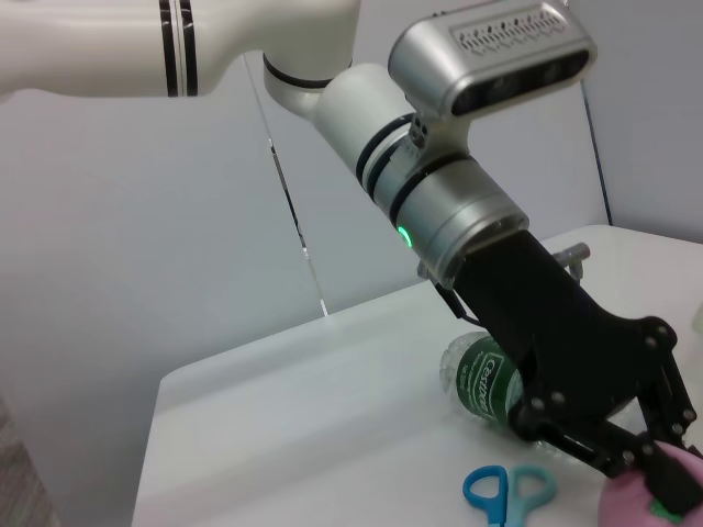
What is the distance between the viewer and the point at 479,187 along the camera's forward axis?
35.2cm

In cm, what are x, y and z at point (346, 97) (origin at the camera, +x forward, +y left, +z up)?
(39.6, 0.7, 10.0)

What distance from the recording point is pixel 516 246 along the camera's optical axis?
34.2 cm

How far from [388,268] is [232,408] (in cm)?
30.4

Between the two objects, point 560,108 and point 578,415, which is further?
point 560,108

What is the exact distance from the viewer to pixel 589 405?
299 millimetres

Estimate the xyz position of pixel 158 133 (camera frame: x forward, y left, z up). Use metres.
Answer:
(0.764, 0.228, 0.151)

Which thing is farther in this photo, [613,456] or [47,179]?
[47,179]

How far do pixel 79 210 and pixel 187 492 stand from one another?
39.4 centimetres

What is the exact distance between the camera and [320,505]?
443 millimetres

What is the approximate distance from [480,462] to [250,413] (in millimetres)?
255

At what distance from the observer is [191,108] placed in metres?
0.765

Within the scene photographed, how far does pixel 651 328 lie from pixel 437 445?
202 mm

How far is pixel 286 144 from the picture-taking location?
0.797 m

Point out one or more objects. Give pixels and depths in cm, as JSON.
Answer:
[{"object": "peach", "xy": [643, 508], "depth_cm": 29.4}]

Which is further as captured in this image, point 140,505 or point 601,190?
point 601,190

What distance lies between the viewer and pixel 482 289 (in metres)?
0.338

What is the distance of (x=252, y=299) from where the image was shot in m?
0.832
